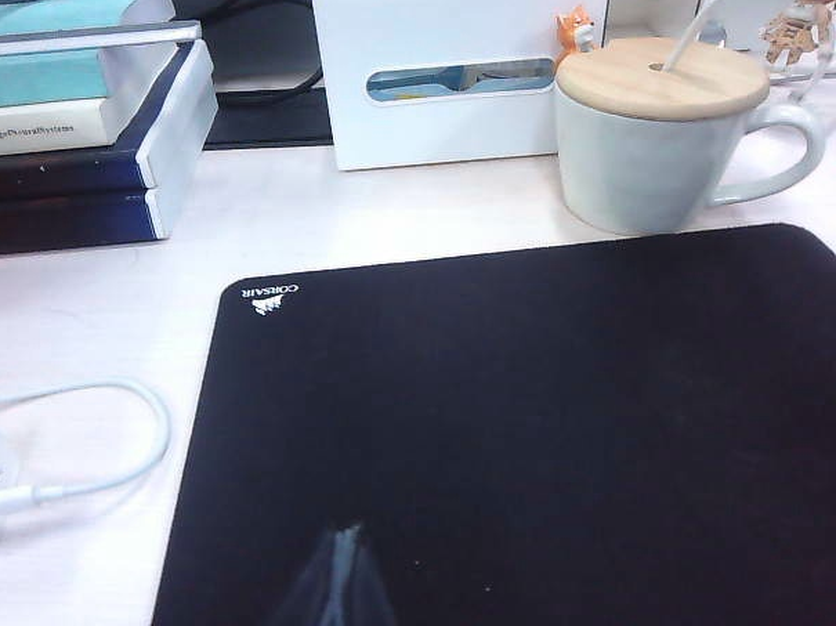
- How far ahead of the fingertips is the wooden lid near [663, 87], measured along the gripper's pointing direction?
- 25.8 centimetres or so.
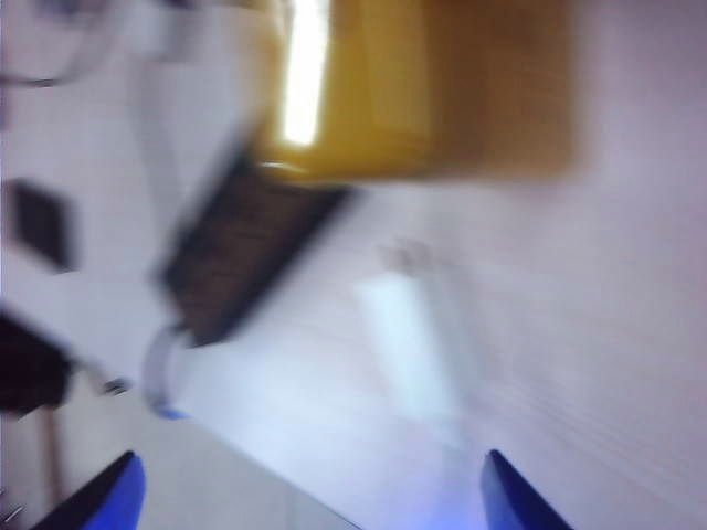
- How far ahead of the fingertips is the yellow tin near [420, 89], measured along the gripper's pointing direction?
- 6.5 centimetres or so.
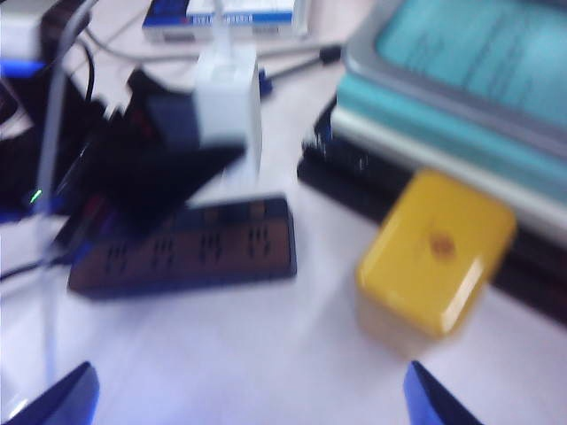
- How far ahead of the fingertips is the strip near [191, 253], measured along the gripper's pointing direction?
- 21.3 centimetres or so.
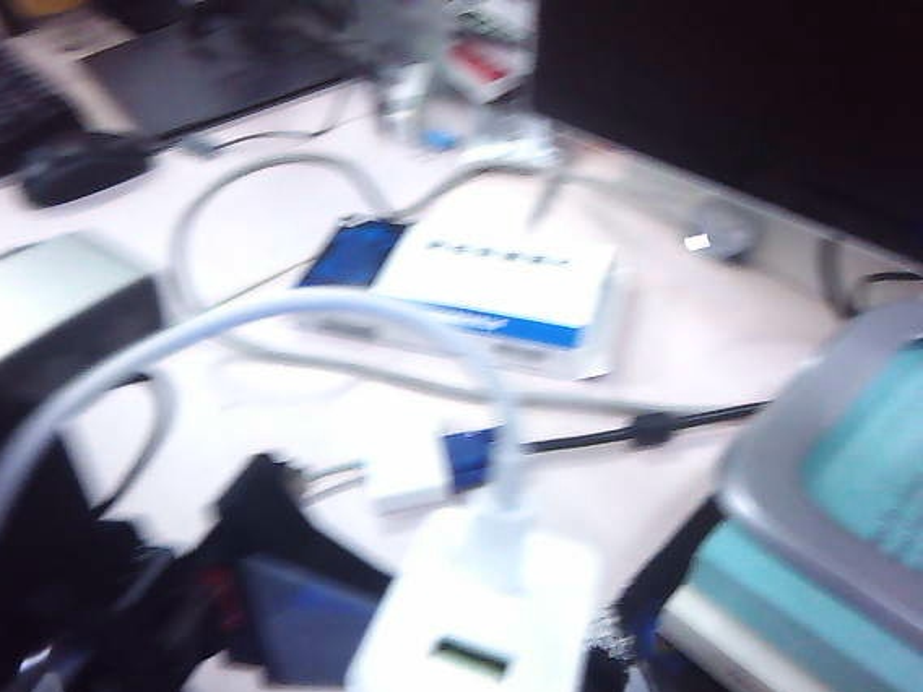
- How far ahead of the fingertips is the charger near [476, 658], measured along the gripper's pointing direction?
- 1.5 centimetres or so.
